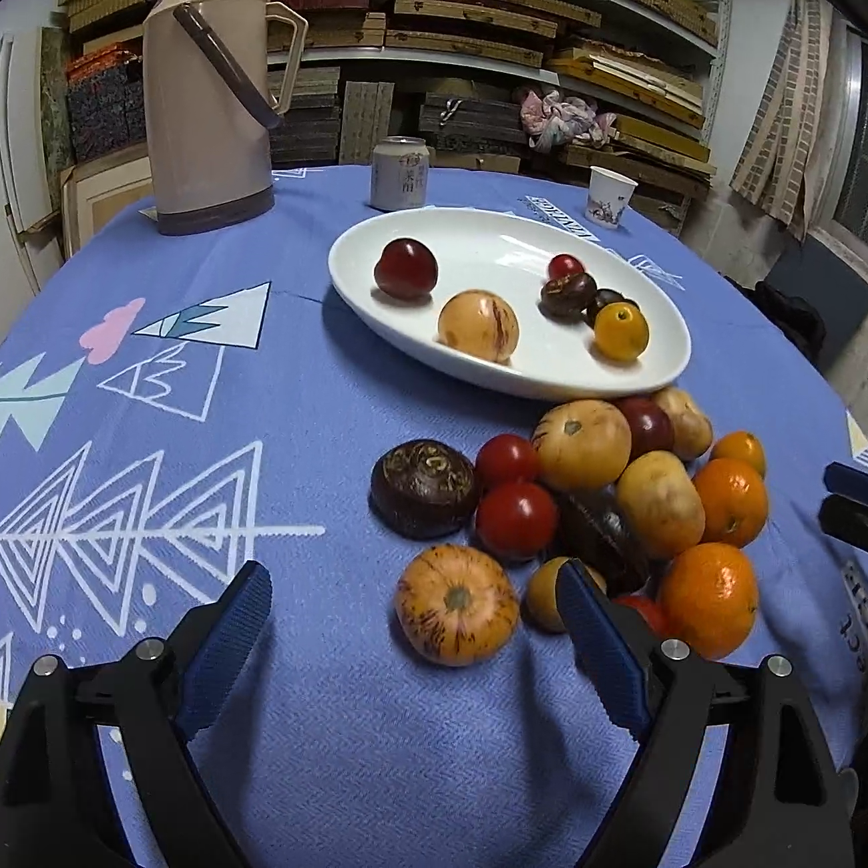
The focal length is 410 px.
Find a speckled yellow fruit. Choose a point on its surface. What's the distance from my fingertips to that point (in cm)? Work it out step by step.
Where the fingertips would meet: pixel (413, 561), depth ~ 13.1 cm
Speckled yellow fruit: pixel (477, 326), depth ~ 20.0 cm
Ahead = object depth - fingertip depth = 20.0 - 13.1 = 6.9 cm
Right of the fingertips ~ 3.2 cm
Down from the fingertips ~ -10.0 cm
Distance = sqrt(ahead**2 + right**2 + down**2) = sqrt(6.9**2 + 3.2**2 + (-10.0)**2) = 12.6 cm
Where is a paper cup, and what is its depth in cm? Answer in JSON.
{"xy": [610, 196], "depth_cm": 45.0}
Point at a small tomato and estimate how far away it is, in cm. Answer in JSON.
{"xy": [565, 266], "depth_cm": 27.9}
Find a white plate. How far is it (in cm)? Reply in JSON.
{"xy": [499, 247], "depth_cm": 33.7}
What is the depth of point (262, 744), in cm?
10.4
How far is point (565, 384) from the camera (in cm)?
17.5
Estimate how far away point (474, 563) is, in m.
0.124
